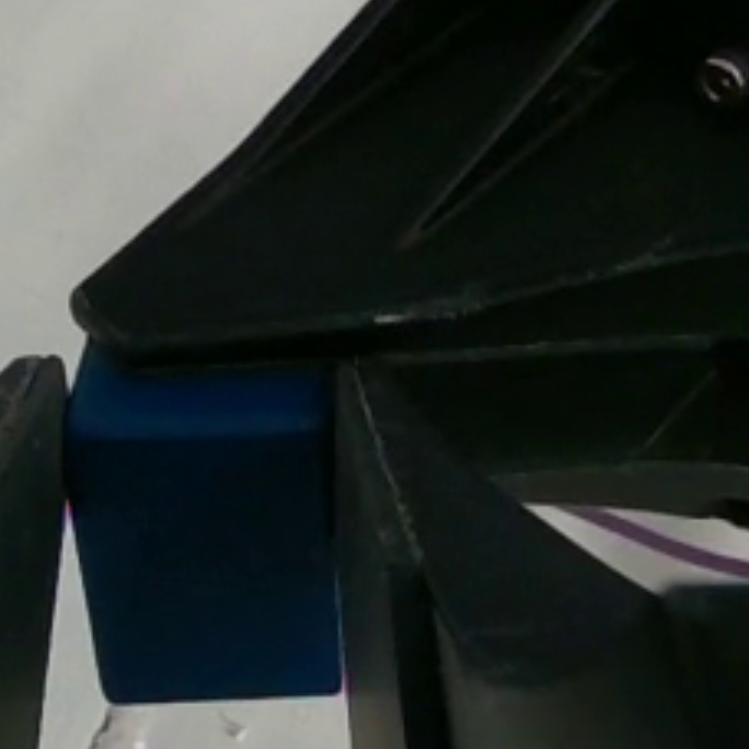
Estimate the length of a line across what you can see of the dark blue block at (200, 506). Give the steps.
Physical size ≈ 3.9 cm
Opposite edges: (194, 374), (210, 699)
Size in pixels = √((210 - 194)² + (699 - 374)²) = 325 px
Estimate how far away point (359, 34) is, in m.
0.17
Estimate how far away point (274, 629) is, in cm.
14.6
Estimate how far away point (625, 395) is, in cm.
16.4
